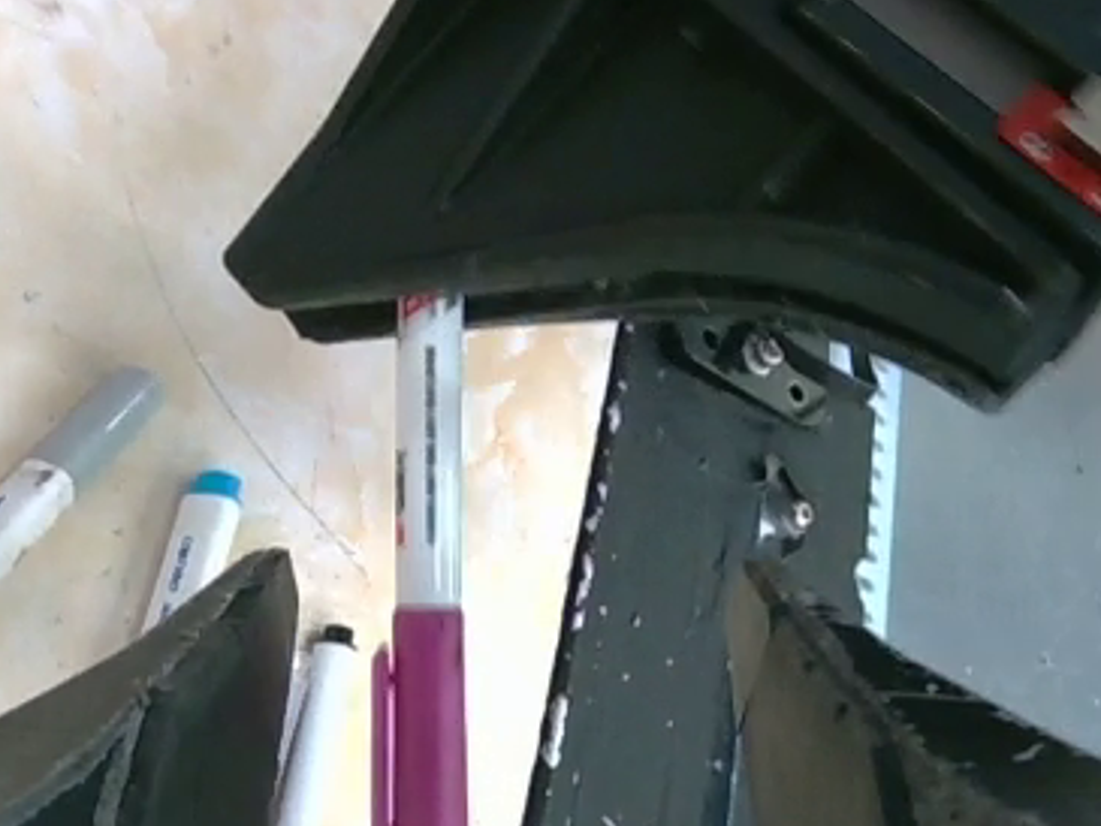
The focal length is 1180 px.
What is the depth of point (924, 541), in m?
0.422
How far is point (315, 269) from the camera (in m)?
0.183
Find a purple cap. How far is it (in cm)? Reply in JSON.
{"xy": [420, 818], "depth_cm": 17.3}
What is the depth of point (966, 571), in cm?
43.3
